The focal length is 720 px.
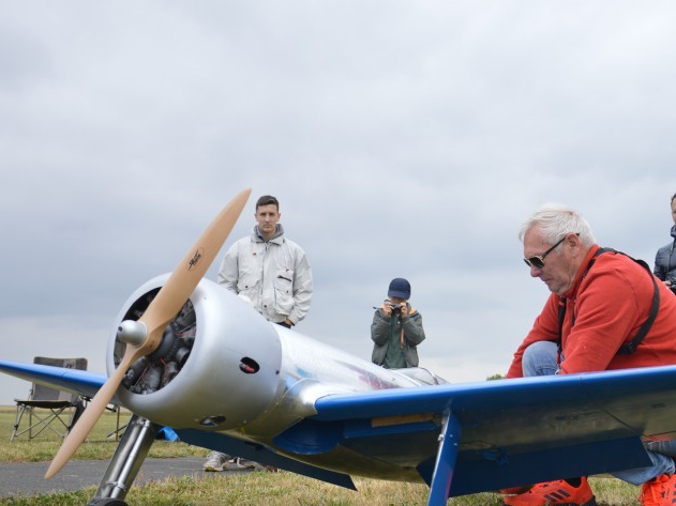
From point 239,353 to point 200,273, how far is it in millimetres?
417

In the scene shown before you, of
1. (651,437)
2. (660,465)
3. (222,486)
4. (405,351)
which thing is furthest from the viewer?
(405,351)

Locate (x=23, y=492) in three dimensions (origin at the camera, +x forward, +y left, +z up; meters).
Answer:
(5.81, 2.46, -1.89)

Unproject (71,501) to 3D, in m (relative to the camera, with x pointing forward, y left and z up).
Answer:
(4.97, 1.80, -1.69)

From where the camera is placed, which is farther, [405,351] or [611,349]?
[405,351]

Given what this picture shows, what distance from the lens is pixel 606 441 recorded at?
11.0ft

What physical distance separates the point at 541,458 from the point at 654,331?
0.97m

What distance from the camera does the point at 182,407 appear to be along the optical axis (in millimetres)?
3208

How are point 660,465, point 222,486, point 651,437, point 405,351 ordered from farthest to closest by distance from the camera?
point 405,351
point 222,486
point 660,465
point 651,437

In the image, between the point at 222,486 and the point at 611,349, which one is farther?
the point at 222,486

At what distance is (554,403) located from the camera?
296 cm

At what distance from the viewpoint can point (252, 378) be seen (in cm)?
329

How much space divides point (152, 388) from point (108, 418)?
2481 centimetres

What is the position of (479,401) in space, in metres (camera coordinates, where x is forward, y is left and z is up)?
(2.98, -0.60, -0.63)

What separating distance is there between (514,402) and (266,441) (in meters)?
1.33

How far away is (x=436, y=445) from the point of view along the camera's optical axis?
3579mm

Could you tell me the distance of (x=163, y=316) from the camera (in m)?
3.32

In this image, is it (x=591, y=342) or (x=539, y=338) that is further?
(x=539, y=338)

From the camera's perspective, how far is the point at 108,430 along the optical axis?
1828cm

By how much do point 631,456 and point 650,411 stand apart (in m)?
0.56

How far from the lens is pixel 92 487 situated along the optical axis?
20.2 feet

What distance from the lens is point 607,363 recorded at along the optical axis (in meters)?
3.62

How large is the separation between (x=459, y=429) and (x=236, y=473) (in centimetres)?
514
